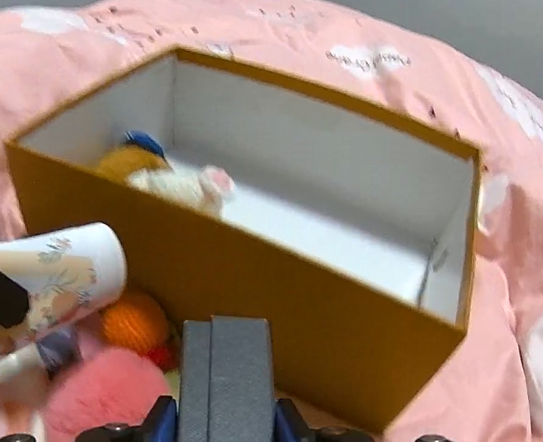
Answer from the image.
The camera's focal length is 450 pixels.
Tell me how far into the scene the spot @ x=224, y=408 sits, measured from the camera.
0.118 m
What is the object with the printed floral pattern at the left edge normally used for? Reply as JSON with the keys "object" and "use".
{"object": "cup", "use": "holding drinks"}
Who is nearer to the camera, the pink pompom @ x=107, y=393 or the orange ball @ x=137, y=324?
the pink pompom
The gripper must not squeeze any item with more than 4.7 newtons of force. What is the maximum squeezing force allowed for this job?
The maximum squeezing force allowed is 4.7 newtons.
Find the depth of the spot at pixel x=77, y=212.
0.257 m
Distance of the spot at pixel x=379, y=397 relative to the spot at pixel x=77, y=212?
0.206 m
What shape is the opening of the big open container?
The opening is rectangular.
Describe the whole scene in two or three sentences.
An open box with brown outer sides and a white interior sits on a pink patterned cloth, with a few soft-looking items inside it. In front of it are a patterned cup, a fluffy pink object, an orange ball and other small items. Part of a grey and black gripper shows at the bottom.
